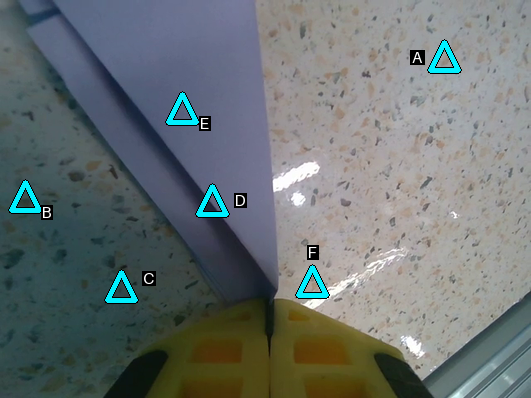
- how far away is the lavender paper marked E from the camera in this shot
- 6.8 cm
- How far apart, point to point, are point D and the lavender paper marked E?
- 2.2 cm
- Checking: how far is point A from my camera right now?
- 9.7 cm
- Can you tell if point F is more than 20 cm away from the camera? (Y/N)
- N
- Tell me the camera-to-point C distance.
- 7.5 cm
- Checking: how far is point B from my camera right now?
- 6.2 cm
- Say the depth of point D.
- 7.7 cm
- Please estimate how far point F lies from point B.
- 7.7 cm
